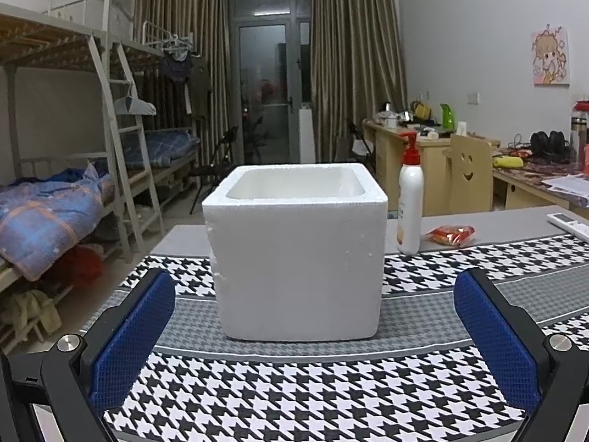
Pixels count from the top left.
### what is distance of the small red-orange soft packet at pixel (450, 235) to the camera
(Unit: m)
about 0.555 metres

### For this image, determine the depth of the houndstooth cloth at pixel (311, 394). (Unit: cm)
about 26.0 centimetres

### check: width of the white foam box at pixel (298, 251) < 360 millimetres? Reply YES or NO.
YES

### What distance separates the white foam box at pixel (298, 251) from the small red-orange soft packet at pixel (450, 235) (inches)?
about 14.0 inches

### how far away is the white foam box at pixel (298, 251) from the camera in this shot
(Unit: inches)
about 12.2 inches

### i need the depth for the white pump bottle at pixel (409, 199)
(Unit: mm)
about 516 millimetres

